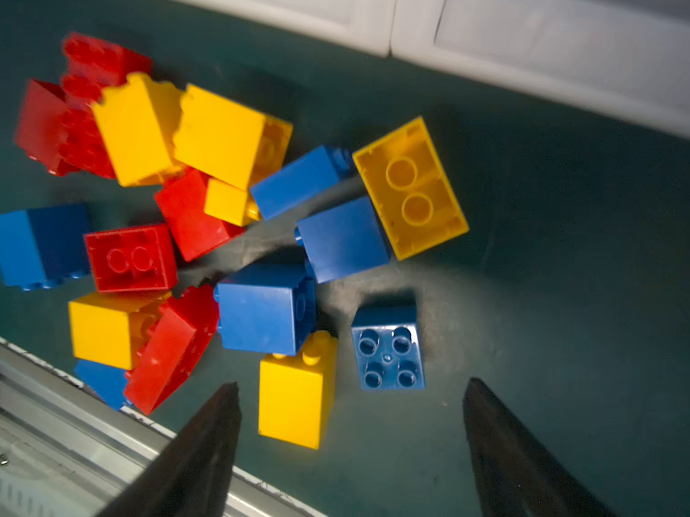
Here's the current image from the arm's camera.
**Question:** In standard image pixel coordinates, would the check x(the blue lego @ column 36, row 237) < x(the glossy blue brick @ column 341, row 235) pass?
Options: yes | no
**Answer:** yes

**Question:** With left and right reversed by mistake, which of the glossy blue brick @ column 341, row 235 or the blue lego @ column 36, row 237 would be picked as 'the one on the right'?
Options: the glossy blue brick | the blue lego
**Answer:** the blue lego

